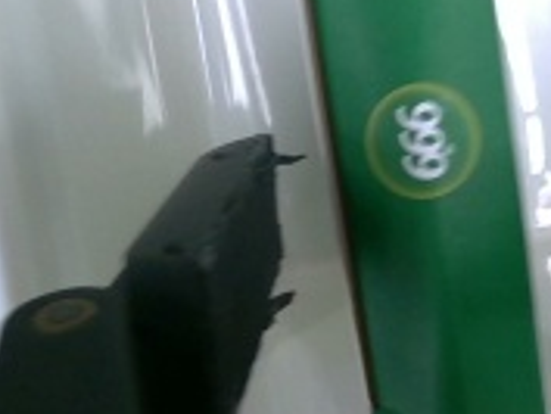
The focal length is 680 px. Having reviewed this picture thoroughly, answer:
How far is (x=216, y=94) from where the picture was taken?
0.809 ft

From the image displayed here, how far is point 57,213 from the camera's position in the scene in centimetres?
26.3

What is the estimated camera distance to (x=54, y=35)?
0.25m

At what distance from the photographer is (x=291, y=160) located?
0.24 m

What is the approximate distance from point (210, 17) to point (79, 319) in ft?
0.61

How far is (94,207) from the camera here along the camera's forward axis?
0.26 meters

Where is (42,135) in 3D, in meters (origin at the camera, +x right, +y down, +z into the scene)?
(-0.081, -0.026, 0.259)

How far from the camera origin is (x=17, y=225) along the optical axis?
0.875 ft

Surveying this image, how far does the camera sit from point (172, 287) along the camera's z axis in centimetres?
7.5

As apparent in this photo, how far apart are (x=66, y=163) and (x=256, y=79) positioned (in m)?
0.07

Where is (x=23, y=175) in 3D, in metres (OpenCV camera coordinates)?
(-0.088, -0.012, 0.263)

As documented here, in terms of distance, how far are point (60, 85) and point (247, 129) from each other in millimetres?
67

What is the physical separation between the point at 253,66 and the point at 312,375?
0.11 m

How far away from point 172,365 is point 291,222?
0.17m

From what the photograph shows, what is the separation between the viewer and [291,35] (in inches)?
9.44

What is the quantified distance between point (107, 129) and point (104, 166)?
0.044 ft

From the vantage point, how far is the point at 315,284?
25.1 centimetres

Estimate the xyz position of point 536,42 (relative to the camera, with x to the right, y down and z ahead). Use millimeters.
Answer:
(91, -58, 222)
